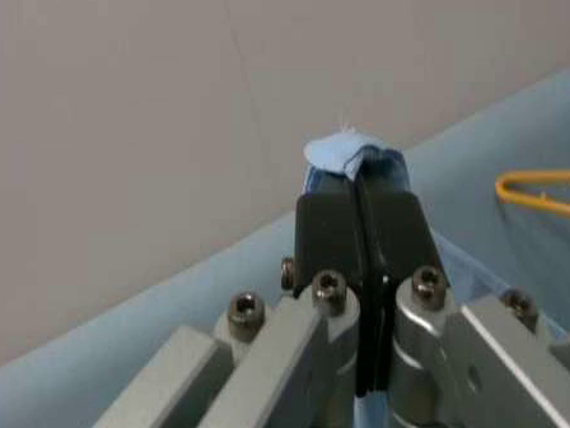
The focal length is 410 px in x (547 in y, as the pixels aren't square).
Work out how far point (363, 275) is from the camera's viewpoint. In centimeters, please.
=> 10.6 centimeters
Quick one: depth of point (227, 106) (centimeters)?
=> 64.4 centimeters
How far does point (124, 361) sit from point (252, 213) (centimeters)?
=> 24.5 centimeters
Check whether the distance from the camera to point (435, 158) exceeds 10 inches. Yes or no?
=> Yes
